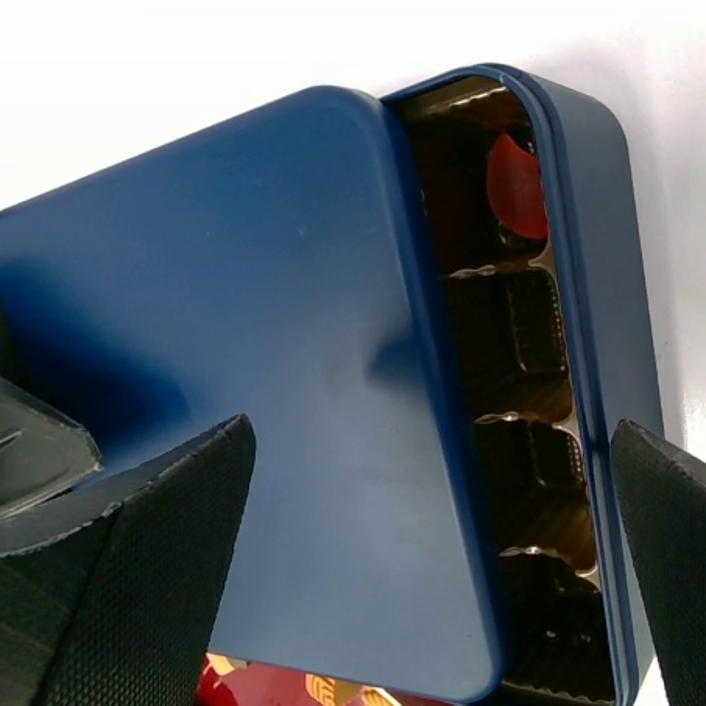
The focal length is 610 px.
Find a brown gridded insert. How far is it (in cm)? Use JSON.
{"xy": [561, 647], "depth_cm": 17.8}
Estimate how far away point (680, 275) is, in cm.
18.2
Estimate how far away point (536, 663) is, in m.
0.18
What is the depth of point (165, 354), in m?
0.20
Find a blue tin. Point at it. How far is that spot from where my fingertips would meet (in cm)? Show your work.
Where the fingertips would meet: at (430, 436), depth ≈ 14.9 cm
Blue tin: at (434, 367), depth ≈ 15.1 cm
Forward = object depth - fingertip depth = 15.1 - 14.9 = 0.2 cm
Right of the fingertips ≈ 0.1 cm
Down from the fingertips ≈ -1.7 cm
Total distance = √(forward² + right² + down²) = √(0.2² + 0.1² + (-1.7)²) = 1.7 cm
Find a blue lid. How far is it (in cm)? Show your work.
Location: (243, 268)
Edge pixels: (173, 143), (383, 685)
Size in pixels = √((383 - 173)² + (685 - 143)²) = 581 px
Real size ≈ 17.6 cm
Distance = focal length × real size / size in pixels = 610 × 17.6 / 581 = 18.5 cm
